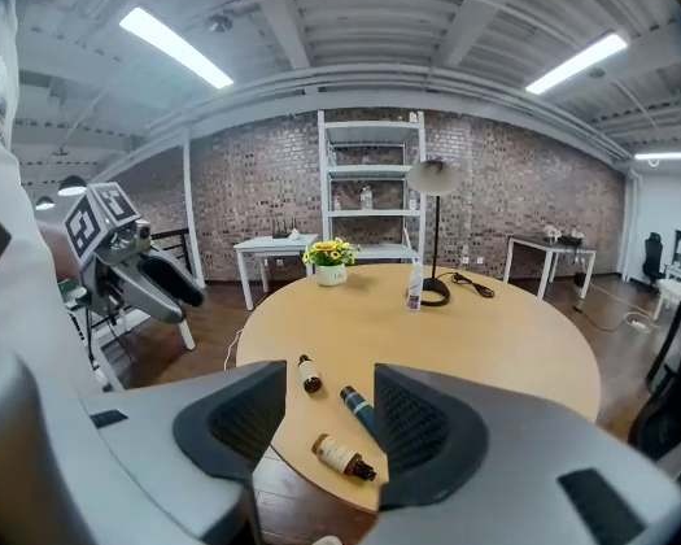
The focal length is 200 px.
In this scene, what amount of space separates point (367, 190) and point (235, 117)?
2244mm

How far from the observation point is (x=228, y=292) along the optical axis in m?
2.628

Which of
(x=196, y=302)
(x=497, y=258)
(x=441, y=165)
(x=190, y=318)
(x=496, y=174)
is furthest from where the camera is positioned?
(x=497, y=258)

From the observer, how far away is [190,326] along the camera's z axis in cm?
175.4

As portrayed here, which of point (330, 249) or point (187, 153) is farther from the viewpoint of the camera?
point (187, 153)

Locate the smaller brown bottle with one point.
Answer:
(345, 458)

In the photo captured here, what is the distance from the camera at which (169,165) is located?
236.8cm

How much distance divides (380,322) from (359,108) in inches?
107.25

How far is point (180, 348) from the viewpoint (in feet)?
4.601

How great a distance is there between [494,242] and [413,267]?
2810 millimetres

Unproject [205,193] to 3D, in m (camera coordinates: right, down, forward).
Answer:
(-2.067, -1.197, 2.495)

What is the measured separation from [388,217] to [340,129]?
122.3 cm

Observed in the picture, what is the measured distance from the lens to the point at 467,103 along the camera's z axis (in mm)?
1877

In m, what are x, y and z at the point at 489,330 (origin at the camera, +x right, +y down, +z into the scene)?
(0.387, 0.152, 0.432)

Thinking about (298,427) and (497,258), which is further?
(497,258)

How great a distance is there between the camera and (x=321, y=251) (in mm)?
748

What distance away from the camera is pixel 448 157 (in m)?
2.161

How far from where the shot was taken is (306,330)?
19.28 inches
